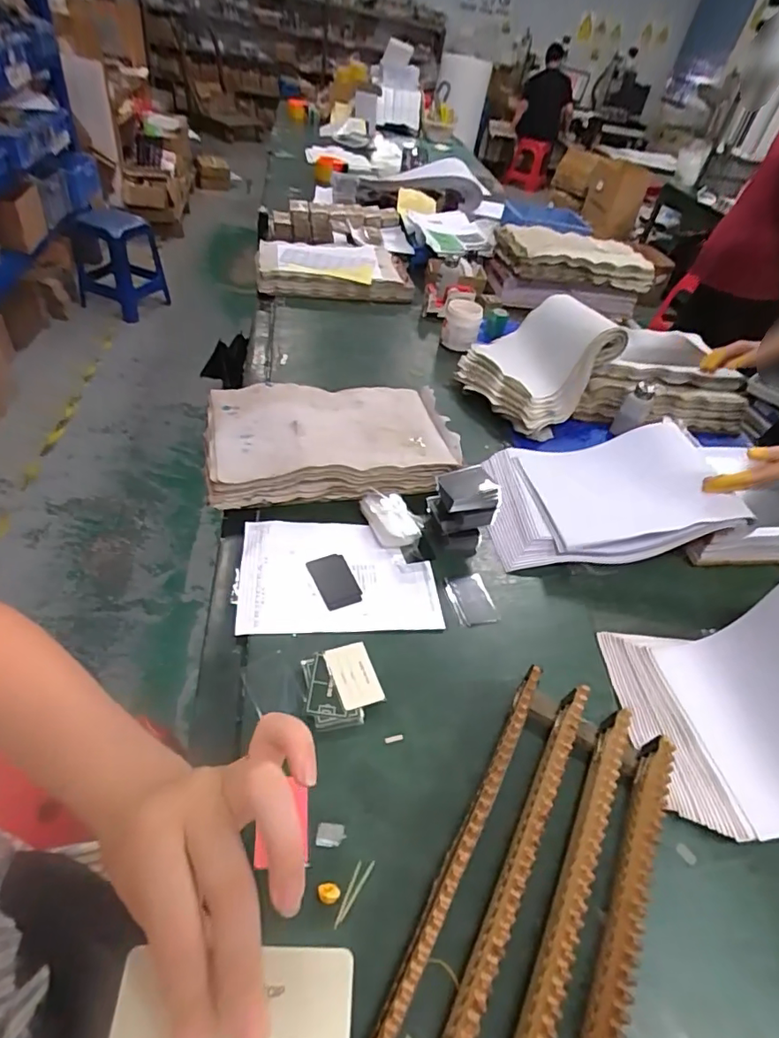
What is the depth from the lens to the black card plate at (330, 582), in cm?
83.2
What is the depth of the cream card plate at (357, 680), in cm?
68.8
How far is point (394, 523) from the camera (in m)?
0.880
